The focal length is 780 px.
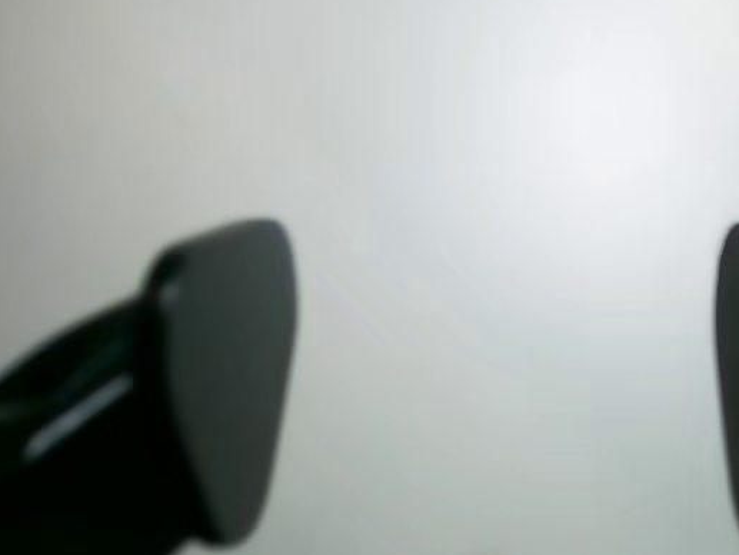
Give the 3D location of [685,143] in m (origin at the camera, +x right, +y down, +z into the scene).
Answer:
(0.083, -0.035, 0.194)

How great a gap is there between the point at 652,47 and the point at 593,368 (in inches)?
3.60

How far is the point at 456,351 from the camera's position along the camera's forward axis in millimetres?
185

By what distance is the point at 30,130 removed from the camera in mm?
223

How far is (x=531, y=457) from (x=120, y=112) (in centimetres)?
13.9

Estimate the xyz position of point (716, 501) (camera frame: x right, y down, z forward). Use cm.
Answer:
(7.9, 5.1, 16.4)

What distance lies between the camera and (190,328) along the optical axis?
83 mm

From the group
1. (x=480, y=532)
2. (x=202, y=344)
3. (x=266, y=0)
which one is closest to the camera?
(x=202, y=344)

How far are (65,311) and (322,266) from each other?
0.206 ft

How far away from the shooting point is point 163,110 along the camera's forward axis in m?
0.220

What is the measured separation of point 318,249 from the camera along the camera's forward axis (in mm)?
200

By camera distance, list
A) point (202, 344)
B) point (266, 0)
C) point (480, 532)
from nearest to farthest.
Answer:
point (202, 344) < point (480, 532) < point (266, 0)

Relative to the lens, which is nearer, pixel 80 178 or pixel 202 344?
pixel 202 344

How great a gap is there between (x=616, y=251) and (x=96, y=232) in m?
0.130

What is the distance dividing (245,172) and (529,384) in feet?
0.298

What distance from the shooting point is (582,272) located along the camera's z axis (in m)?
0.187

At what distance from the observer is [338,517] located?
177 millimetres

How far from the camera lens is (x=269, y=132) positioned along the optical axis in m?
0.213

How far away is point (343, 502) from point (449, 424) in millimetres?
30

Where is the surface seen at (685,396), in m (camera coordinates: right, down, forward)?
(0.074, 0.028, 0.173)

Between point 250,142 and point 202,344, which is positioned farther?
point 250,142

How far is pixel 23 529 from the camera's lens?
6.7 cm
